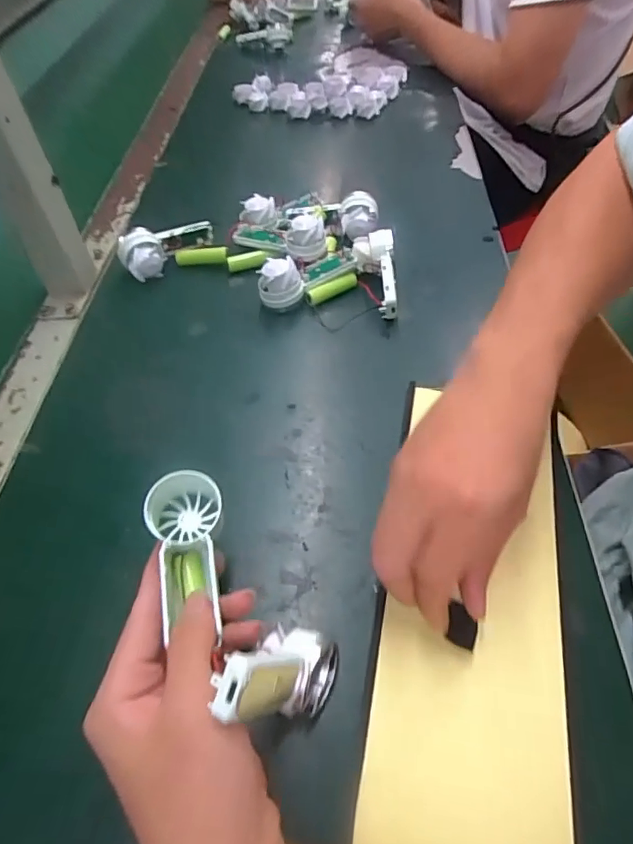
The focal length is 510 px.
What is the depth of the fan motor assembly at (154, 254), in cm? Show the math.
Edges: (126, 271), (207, 220)
Real size ≈ 9.3 cm
Size in the image = √((207 − 126)² + (271 − 220)²) = 96 px
Depth = focal length × real size ÷ size in the image = 510 × 9.3 ÷ 96 = 49.4 cm
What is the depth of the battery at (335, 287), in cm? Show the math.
Edges: (307, 300), (357, 276)
Real size ≈ 5.2 cm
Size in the image = √((357 − 307)² + (300 − 276)²) = 55 px
Depth = focal length × real size ÷ size in the image = 510 × 5.2 ÷ 55 = 48.2 cm
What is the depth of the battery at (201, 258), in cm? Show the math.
Edges: (174, 258), (227, 255)
Real size ≈ 5.3 cm
Size in the image = √((227 − 174)² + (258 − 255)²) = 53 px
Depth = focal length × real size ÷ size in the image = 510 × 5.3 ÷ 53 = 51.0 cm
